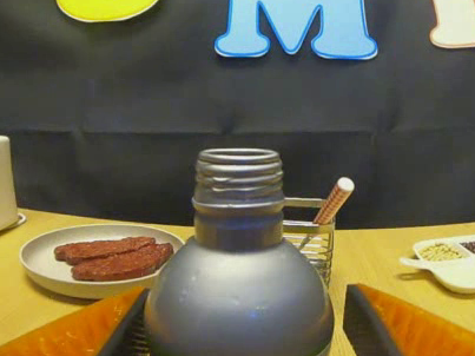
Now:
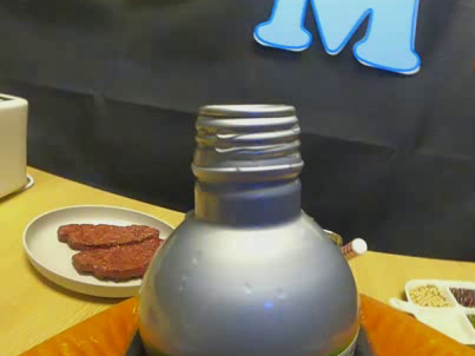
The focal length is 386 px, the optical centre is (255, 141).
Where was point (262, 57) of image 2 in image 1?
[226, 68]
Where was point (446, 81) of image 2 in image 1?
[405, 58]
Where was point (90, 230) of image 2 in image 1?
[86, 246]
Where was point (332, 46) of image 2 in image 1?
[291, 46]
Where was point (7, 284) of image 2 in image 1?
[8, 300]
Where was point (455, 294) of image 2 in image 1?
[467, 247]
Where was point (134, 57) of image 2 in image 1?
[105, 86]
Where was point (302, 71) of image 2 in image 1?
[266, 74]
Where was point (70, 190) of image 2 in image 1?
[62, 221]
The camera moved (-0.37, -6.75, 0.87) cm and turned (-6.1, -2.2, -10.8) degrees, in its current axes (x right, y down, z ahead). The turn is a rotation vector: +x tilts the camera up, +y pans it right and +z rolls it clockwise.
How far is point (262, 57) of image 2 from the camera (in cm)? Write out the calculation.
Match in image 1: (226, 68)
Lens distortion: too large to triangulate
Estimated depth ~ 68.8 cm
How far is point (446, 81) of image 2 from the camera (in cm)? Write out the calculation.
Match in image 1: (405, 58)
Lens distortion: too large to triangulate
Estimated depth ~ 66.6 cm
